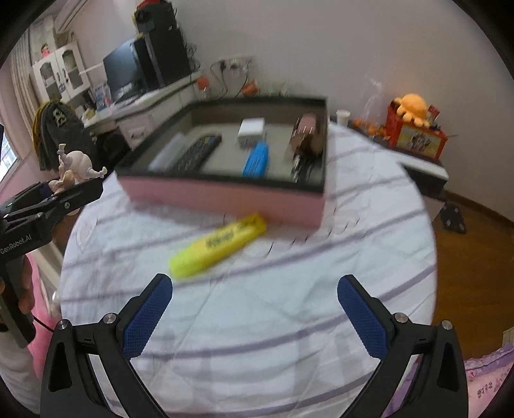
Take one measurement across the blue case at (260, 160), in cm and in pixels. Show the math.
Physical size ≈ 2.8 cm
Edge pixels: (248, 156), (268, 163)
Size in the image = sqrt((268 - 248)^2 + (163 - 156)^2) = 21 px
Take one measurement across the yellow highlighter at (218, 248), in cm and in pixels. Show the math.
Physical size ≈ 2.8 cm
Edge pixels: (209, 233), (224, 258)
Size in the image = sqrt((224 - 209)^2 + (258 - 233)^2) = 29 px
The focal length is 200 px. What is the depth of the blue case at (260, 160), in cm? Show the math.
Depth = focal length * physical size / size in the image = 200 * 2.8 / 21 = 26.7 cm
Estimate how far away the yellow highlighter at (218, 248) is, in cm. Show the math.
Depth = focal length * physical size / size in the image = 200 * 2.8 / 29 = 19.3 cm
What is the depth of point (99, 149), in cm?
101.0
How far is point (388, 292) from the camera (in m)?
0.136
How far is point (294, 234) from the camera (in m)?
0.192
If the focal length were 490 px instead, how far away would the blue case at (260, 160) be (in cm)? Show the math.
Depth = focal length * physical size / size in the image = 490 * 2.8 / 21 = 65.3 cm
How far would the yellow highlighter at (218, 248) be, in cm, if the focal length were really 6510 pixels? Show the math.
Depth = focal length * physical size / size in the image = 6510 * 2.8 / 29 = 628.6 cm
